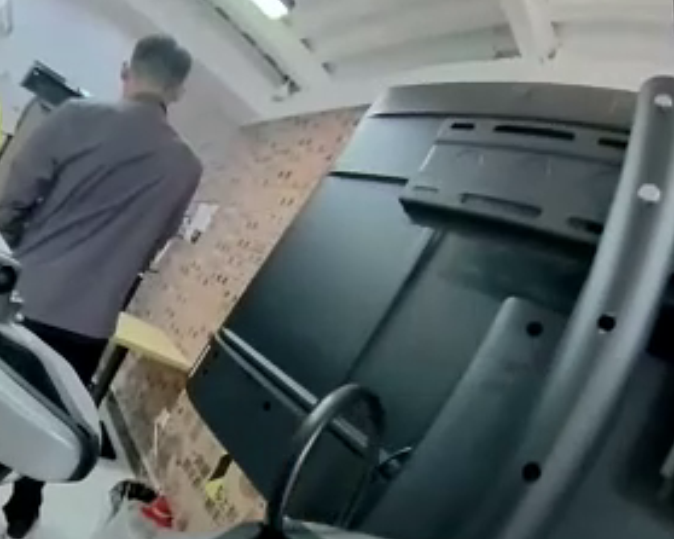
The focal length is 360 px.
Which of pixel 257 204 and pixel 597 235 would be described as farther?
pixel 257 204

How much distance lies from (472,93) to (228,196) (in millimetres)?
2229

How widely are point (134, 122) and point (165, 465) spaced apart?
973 mm

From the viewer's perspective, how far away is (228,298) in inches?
75.15

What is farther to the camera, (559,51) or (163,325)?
(163,325)

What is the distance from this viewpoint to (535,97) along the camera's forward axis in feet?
1.592

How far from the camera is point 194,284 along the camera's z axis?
2235 mm

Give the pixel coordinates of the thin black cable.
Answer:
[327,424]

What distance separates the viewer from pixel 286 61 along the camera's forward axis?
2.463 m

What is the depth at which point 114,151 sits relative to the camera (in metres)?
0.791

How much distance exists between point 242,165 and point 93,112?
6.382 ft

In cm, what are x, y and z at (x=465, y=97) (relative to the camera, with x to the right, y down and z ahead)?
(20.0, -26.8, 55.8)

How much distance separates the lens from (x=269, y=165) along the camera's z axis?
241.2 cm

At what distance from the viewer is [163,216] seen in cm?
92.3

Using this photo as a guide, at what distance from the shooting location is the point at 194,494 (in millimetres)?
786

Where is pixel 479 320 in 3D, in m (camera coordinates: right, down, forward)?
(0.137, 0.045, 0.344)

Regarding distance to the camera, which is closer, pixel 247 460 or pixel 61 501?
pixel 247 460

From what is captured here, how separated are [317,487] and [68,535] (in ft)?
4.578
